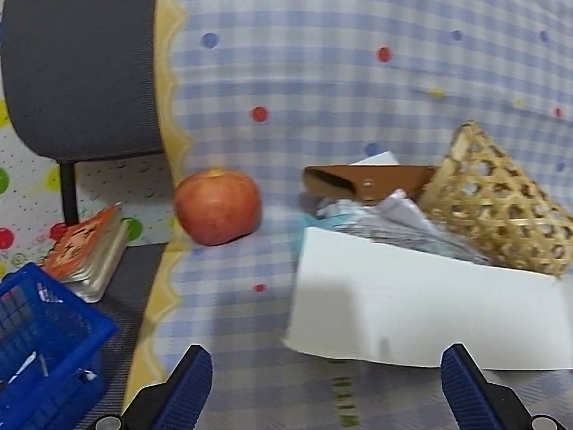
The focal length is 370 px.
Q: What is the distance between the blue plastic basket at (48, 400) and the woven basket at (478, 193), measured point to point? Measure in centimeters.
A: ~29.9 cm
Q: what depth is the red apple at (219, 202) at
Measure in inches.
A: ~11.9 in
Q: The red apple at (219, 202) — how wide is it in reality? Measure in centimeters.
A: ~7.8 cm
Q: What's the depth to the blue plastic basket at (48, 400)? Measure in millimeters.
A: ~132 mm
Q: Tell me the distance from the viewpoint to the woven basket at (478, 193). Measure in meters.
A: ~0.248 m
